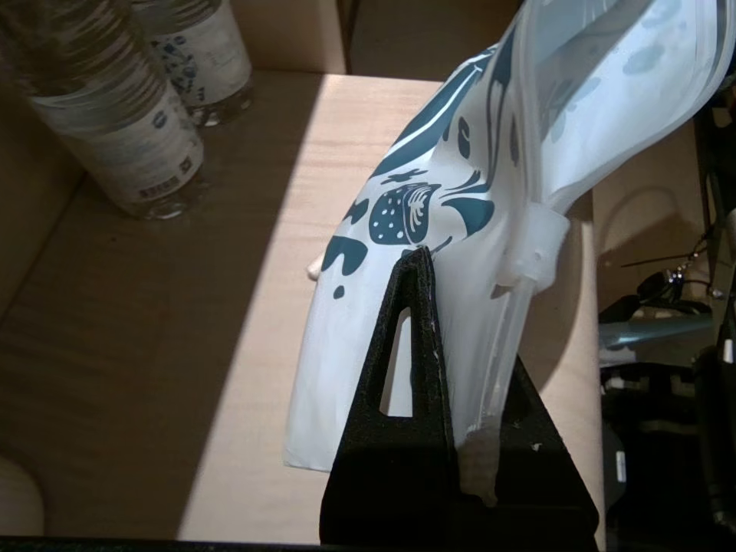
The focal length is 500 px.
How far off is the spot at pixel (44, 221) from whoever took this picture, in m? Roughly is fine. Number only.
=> 0.34
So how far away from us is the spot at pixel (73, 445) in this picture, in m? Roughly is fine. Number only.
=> 0.27
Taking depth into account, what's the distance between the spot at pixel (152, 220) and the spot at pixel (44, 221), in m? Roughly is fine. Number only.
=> 0.07
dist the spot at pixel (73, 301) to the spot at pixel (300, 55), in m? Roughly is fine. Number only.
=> 0.24
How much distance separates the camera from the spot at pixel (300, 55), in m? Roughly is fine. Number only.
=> 0.39
